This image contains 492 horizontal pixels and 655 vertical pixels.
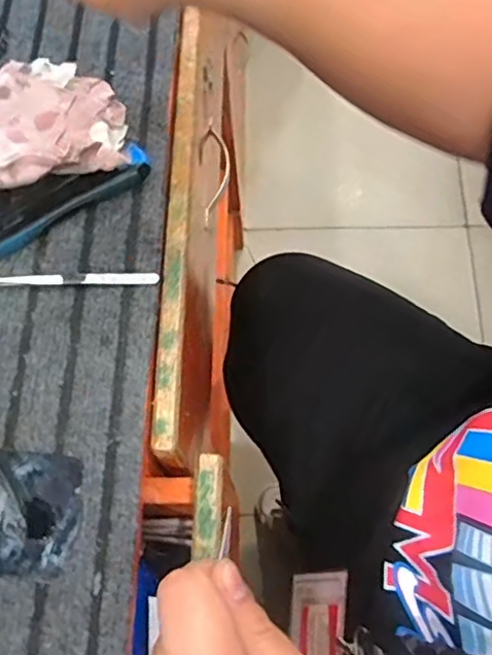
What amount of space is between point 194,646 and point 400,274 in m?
1.228

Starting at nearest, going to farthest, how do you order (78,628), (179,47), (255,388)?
(78,628)
(179,47)
(255,388)

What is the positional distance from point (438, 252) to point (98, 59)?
0.964 metres

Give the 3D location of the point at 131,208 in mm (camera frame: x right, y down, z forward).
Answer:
(-90, -94, 488)

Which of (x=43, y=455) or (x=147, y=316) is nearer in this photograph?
(x=43, y=455)

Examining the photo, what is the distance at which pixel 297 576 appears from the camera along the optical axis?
53.4 cm

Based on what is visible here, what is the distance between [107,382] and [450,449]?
23.0cm

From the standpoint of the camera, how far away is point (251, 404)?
739 millimetres

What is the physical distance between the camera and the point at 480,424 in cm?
35.9

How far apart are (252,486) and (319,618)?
2.291ft

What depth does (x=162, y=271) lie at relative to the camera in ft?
1.540

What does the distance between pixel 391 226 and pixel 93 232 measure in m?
0.988

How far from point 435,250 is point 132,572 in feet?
3.677

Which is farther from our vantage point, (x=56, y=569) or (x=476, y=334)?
(x=476, y=334)

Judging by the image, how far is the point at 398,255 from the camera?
1.371 meters

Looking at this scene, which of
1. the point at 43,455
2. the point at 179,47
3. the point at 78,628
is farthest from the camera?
the point at 179,47

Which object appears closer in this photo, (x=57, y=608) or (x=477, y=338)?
(x=57, y=608)

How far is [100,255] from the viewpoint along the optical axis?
473 millimetres

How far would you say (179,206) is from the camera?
49.2 cm

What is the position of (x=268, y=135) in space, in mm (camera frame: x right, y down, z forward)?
(49, -425, 1379)

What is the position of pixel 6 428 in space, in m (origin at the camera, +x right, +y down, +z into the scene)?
(-0.164, 0.070, 0.422)

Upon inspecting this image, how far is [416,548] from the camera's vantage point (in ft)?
1.225

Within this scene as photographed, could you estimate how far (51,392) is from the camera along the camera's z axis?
1.419 ft
